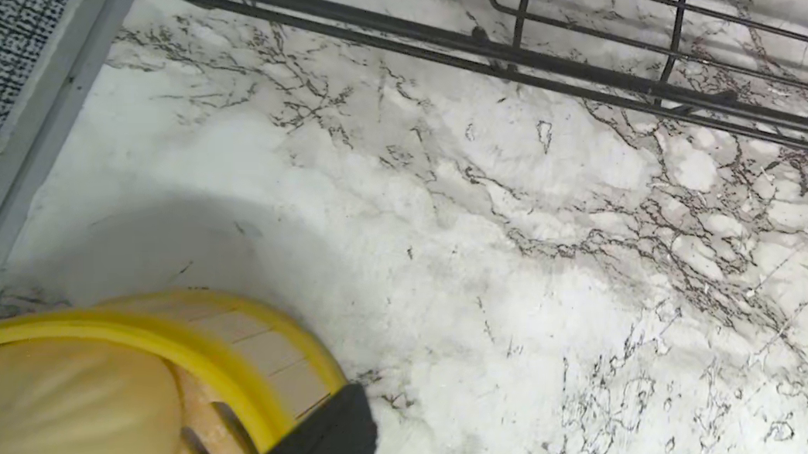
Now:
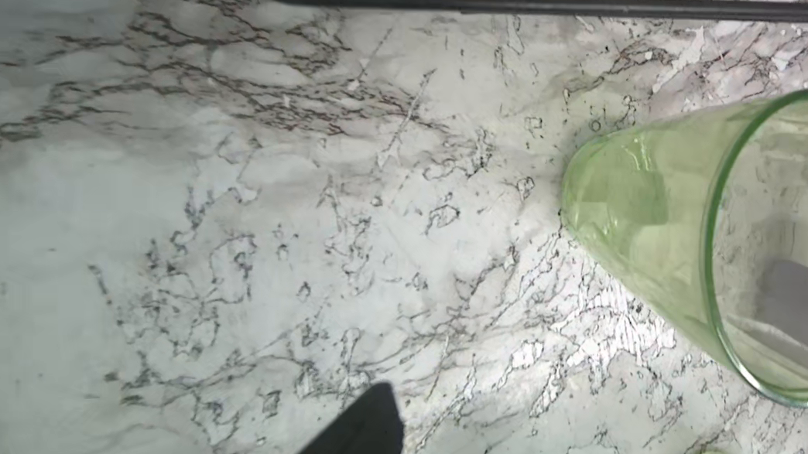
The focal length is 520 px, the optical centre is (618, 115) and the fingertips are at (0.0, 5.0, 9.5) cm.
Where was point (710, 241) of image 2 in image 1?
out of view
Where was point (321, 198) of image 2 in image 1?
[704, 373]
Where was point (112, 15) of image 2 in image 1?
[634, 195]
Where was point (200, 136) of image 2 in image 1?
[650, 293]
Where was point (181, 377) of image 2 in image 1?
out of view
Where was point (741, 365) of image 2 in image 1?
out of view
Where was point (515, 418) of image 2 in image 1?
out of view
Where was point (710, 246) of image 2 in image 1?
out of view
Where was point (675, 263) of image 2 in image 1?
out of view
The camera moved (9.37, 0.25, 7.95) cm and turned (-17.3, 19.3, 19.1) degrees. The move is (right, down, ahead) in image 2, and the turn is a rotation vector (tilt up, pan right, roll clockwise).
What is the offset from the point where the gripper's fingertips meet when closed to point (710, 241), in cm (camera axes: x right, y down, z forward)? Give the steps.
Same point in image 1: out of view, so can't triangulate
Depth by eye ≈ 12.7 cm
Right of the camera ≈ 2.3 cm
Down from the camera ≈ 2.9 cm
Offset = (right, down, depth) - fingertips = (2.3, 2.9, 12.7) - (0.0, 5.0, 9.5) = (2.3, -2.1, 3.2) cm
Would closing now pinch that exact spot? no
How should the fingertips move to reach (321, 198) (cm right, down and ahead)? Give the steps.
Same point in image 1: (704, 373)
Lens distortion: small
Without the rotation = (704, 373) rotated by (17.3, -19.3, -19.1) degrees = (577, 187)
Parallax in x = 577 - 321 = 256 px
Pixels from centre = 577 - 618 = -41 px
Depth = (focal length × move right - pixels from centre × move ahead) / parallax = (520 × 9.37 - (-41) × 7.95) / 256 = (4872.4 - (-325.95)) / 256 = 5198.35 / 256 = 20.3 cm
Right of the camera ≈ -11.6 cm
Down from the camera ≈ 3.0 cm
Offset = (right, down, depth) - fingertips = (-11.6, 3.0, 20.3) - (0.0, 5.0, 9.5) = (-11.6, -2.0, 10.8) cm
Would closing now pinch that exact spot? no
